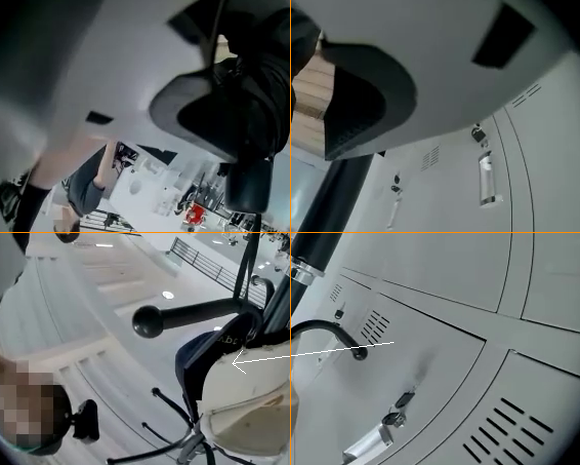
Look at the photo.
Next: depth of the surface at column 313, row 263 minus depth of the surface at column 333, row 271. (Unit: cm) Something like -54.2 centimeters.
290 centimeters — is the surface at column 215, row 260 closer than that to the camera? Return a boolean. false
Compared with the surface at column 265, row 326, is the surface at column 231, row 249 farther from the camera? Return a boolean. true
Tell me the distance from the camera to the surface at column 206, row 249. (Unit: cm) About 605.3 centimeters.
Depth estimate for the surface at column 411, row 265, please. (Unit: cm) That's 26.0 centimeters.
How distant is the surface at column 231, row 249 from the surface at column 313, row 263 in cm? I get 647.3 centimeters.
